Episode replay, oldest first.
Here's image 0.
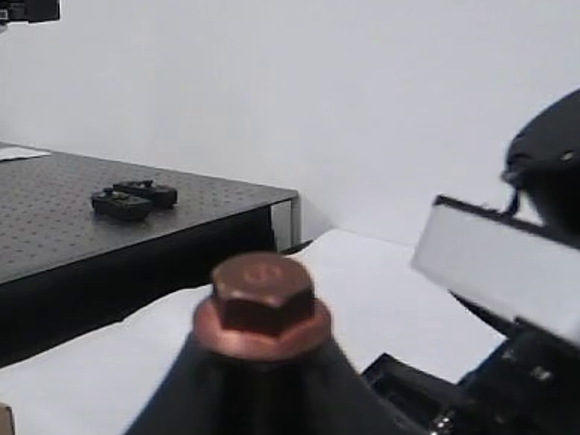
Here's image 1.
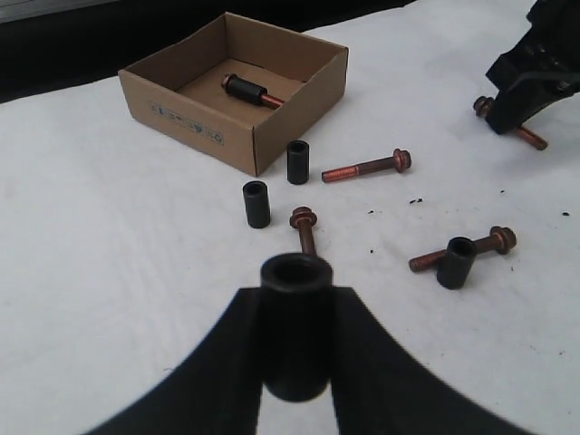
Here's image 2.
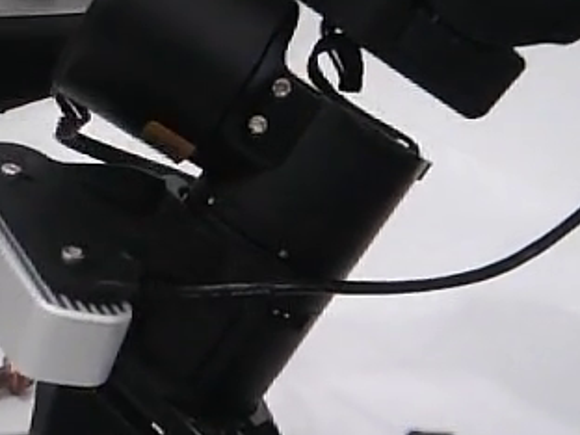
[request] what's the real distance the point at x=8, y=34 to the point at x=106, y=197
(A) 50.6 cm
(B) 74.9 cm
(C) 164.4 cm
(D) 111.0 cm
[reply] (A) 50.6 cm
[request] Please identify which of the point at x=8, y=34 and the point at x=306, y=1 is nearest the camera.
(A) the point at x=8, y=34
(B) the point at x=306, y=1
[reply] (B) the point at x=306, y=1
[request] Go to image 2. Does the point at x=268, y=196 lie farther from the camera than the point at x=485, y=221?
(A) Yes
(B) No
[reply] (B) No
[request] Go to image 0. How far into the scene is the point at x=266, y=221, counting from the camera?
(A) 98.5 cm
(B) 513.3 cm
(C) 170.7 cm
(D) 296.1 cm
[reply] (A) 98.5 cm
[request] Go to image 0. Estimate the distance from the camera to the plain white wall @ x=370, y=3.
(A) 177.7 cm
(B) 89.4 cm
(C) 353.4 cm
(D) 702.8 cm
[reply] (B) 89.4 cm
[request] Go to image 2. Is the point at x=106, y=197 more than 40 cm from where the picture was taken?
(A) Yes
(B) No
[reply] (B) No
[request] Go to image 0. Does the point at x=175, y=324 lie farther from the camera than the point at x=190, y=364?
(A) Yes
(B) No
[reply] (A) Yes
